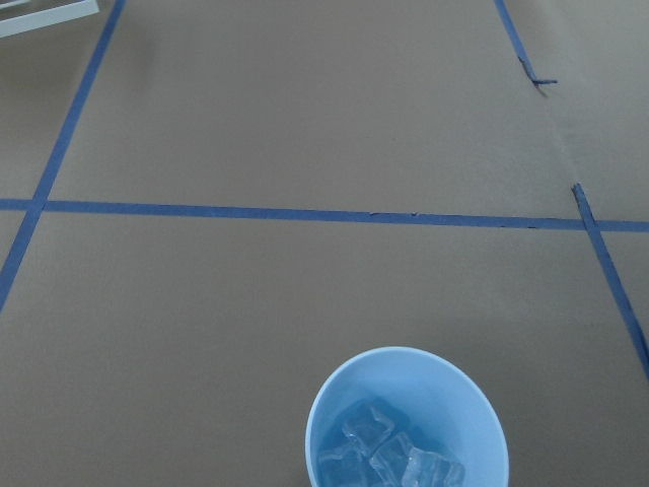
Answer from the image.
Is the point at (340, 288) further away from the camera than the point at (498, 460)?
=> Yes
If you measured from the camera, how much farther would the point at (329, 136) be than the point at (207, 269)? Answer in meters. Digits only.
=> 0.076
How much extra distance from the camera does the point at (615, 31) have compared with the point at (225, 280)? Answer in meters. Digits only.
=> 0.203
